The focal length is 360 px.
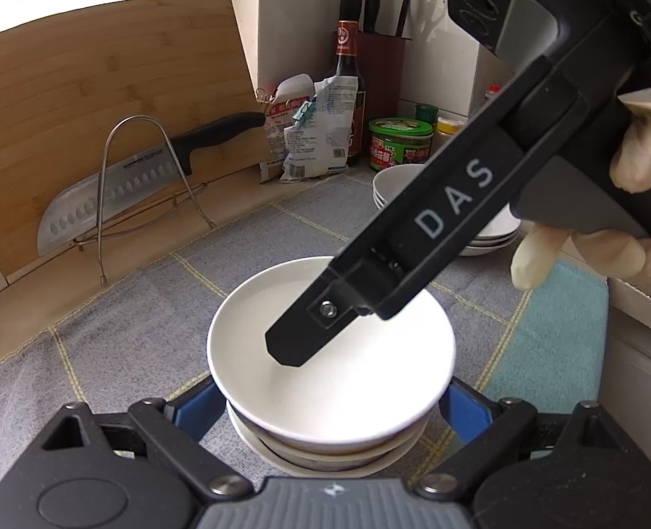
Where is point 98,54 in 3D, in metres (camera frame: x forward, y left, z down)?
(0.269, 0.234, -0.223)

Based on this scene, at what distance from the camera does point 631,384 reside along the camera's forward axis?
42.7 centimetres

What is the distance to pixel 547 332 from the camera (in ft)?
0.927

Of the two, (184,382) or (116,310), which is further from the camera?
(116,310)

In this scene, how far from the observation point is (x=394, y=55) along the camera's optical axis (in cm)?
52.9

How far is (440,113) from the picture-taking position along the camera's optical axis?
1.907 feet

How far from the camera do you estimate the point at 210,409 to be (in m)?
0.116

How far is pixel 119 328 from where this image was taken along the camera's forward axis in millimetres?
264

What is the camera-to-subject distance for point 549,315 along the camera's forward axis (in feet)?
0.990

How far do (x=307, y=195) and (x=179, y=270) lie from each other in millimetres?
207

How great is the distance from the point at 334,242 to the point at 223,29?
310 millimetres

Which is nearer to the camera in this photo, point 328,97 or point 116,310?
point 116,310

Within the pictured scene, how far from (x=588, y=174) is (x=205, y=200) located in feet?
1.452

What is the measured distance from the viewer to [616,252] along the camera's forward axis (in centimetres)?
9.9

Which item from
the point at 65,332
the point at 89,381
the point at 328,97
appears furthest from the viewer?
the point at 328,97

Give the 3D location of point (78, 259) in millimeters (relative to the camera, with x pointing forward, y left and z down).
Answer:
(345, 287, -11)

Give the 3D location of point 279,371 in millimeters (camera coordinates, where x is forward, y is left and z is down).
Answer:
(166, 22, 51)

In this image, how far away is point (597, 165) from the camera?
0.275ft

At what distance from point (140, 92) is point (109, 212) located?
0.133 metres

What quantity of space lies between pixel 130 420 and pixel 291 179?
1.511 ft

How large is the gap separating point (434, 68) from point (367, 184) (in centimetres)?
27.0

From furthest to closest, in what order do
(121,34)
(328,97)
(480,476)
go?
(328,97) > (121,34) > (480,476)

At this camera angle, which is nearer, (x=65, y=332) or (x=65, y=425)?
(x=65, y=425)
